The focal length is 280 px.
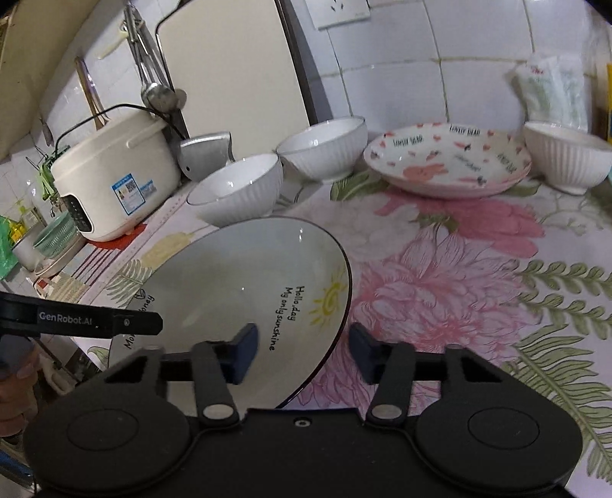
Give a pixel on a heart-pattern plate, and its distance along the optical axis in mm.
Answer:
(447, 161), 318 mm

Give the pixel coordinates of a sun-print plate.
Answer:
(244, 291)

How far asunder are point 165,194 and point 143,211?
6.3 centimetres

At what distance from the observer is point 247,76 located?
36.1cm

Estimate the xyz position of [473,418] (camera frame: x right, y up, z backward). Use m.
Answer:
(0.039, -0.034, -0.048)

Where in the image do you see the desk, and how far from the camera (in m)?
(477, 268), 0.193 m

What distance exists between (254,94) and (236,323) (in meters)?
0.350

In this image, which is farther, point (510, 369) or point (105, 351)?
point (105, 351)

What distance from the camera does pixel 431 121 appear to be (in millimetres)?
343

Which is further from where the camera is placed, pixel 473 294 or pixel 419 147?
pixel 419 147

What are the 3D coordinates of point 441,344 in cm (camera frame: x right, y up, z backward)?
(9.1, -5.1, -16.1)

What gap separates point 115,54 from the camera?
402 millimetres

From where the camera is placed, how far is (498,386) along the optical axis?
0.057 metres

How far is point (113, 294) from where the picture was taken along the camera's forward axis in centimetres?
32.7

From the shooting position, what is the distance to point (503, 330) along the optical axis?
150 mm

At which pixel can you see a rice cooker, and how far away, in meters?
[110, 179], 0.395 meters

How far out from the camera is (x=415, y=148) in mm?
339

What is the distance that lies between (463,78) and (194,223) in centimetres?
43.6

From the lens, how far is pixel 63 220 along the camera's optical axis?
1.604 ft

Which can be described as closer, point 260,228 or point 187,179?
point 260,228

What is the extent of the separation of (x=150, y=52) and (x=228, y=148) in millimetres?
276
